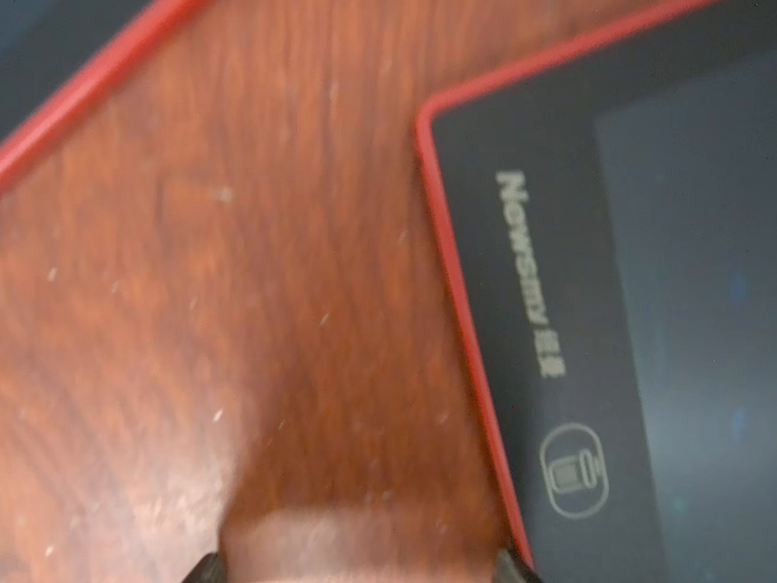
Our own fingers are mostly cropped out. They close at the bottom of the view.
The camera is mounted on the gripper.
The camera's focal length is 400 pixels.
**Operator question: how far should I jog the arm left/right and up/down to center on the tablet at (741, 367)? Tell me briefly.**
Go 7.8 centimeters right and 4.7 centimeters up.

**the depth at the tablet at (741, 367)? Tell me briefly.**
8.4 centimeters from the camera.

